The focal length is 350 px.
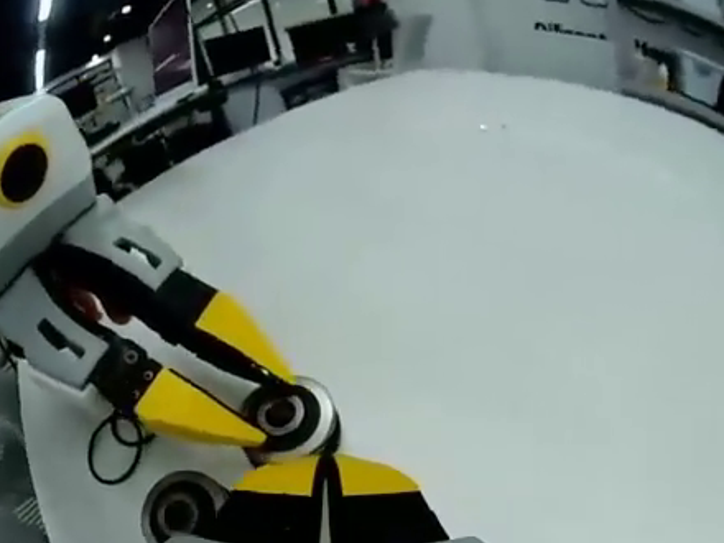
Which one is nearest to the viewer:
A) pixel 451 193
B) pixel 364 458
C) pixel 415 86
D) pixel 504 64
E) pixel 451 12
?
pixel 364 458

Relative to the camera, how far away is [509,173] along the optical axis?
0.994 ft

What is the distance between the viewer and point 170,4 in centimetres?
50.9

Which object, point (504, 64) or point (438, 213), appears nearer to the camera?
point (438, 213)

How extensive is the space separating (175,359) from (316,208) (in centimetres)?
17.4

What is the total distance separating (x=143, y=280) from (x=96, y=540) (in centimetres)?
13.5

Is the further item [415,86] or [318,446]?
[415,86]

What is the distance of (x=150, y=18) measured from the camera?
124.33 inches

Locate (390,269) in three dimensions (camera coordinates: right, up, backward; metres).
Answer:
(0.018, 0.002, -0.219)

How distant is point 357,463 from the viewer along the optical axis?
0.096m

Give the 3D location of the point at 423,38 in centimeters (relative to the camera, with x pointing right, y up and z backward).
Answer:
(43.4, 150.2, -186.8)

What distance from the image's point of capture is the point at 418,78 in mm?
830

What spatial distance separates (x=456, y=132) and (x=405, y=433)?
1.273 ft

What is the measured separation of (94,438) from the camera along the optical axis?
0.459 feet

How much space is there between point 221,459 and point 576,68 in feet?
4.051

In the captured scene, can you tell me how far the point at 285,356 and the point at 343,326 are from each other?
35 millimetres

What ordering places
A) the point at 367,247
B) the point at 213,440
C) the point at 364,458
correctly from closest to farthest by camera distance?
1. the point at 213,440
2. the point at 364,458
3. the point at 367,247

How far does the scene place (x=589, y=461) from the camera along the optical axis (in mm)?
104

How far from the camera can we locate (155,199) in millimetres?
422

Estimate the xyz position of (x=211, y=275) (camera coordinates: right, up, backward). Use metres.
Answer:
(-0.113, -0.003, -0.245)

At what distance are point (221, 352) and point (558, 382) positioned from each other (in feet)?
0.492

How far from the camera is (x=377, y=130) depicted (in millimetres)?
460
